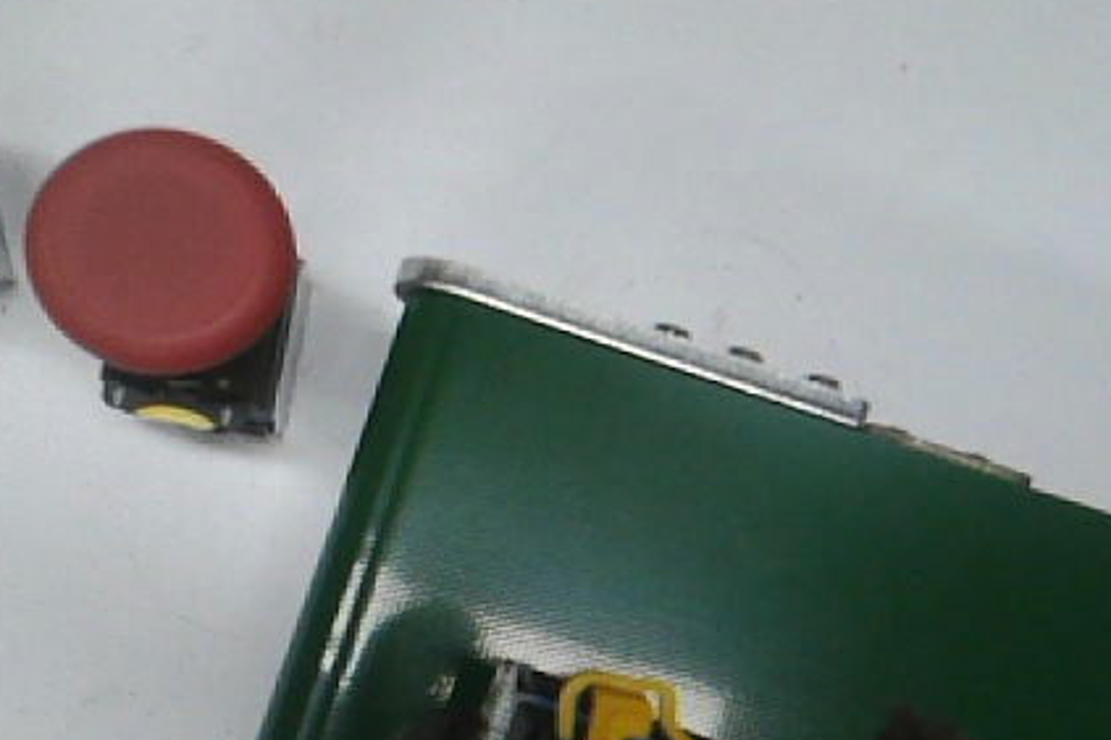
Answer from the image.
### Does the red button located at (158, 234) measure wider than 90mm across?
nope

